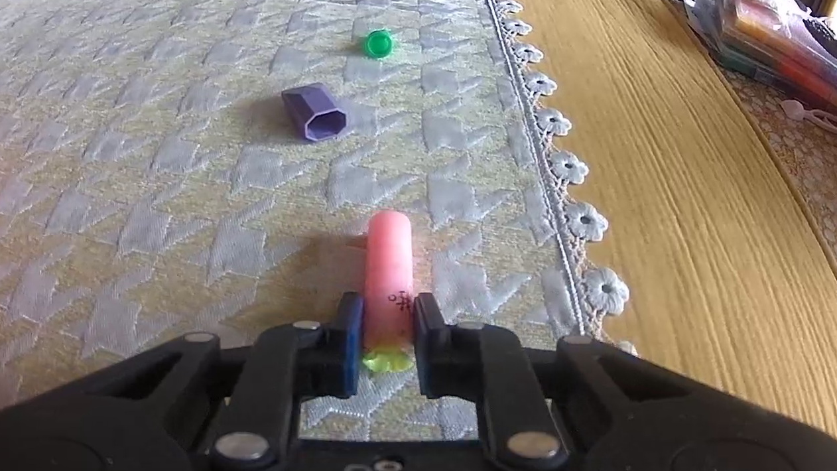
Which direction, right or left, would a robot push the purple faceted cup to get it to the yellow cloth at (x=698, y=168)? Right.
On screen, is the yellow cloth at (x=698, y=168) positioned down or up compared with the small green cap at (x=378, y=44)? Down.
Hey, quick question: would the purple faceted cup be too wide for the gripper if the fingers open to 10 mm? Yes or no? Yes.
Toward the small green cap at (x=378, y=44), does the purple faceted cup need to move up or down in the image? Up.
